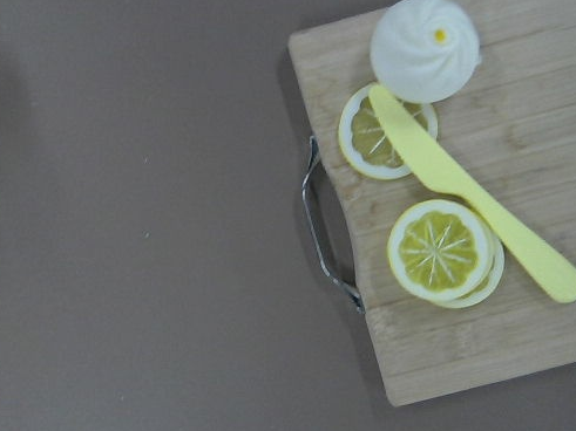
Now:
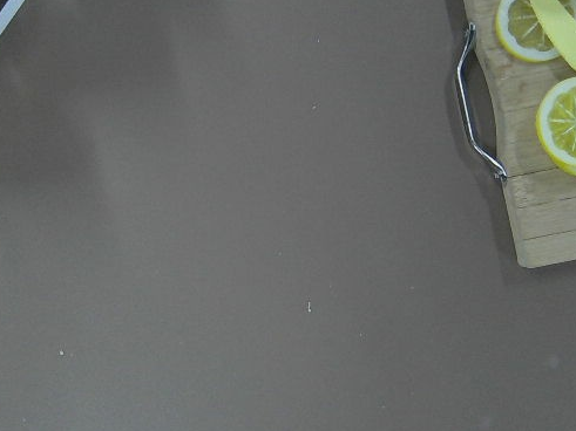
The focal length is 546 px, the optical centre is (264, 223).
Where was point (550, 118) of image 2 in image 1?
[402, 250]
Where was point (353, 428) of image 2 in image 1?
out of view
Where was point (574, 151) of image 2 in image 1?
[431, 285]
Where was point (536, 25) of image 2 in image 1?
[384, 139]
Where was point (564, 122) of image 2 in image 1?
[419, 253]
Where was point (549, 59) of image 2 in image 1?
[401, 176]
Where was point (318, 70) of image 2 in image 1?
[150, 196]
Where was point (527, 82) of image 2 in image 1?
[379, 202]
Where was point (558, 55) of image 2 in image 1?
[411, 172]
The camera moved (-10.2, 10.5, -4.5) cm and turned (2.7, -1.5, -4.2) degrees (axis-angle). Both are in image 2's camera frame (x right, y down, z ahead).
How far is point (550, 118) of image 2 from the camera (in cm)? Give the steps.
In image 1: (402, 250)
Lens distortion: small
Without the rotation = (402, 250) rotated by (-2.7, 1.5, 4.2) degrees = (415, 287)
Parallax in y = 287 - 118 = 169 px
Pixels from centre = 287 - 223 = 64 px
Depth = (focal length × move down - pixels from centre × move ahead) / parallax = (546 × 10.5 - 64 × (-4.5)) / 169 = (5733 - (-288)) / 169 = 6021 / 169 = 35.6 cm
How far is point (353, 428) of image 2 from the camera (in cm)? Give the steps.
In image 1: out of view, so can't triangulate
Depth by eye ≈ 39.5 cm
